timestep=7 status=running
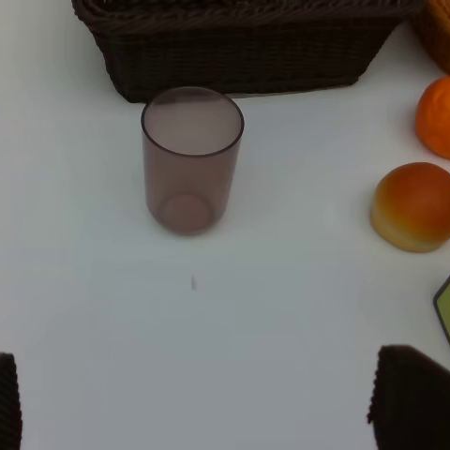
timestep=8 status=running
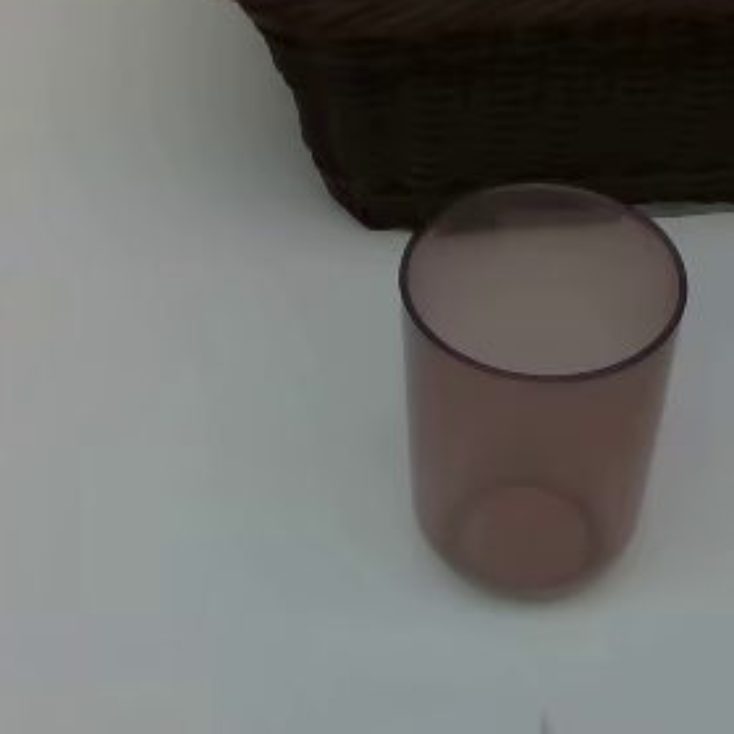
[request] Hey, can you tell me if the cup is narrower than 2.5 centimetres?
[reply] no
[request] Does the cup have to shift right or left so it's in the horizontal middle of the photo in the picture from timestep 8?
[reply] left
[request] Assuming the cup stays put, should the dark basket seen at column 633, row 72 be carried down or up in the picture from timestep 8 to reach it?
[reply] down
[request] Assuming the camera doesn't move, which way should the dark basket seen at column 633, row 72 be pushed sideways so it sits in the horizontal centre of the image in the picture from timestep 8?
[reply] left
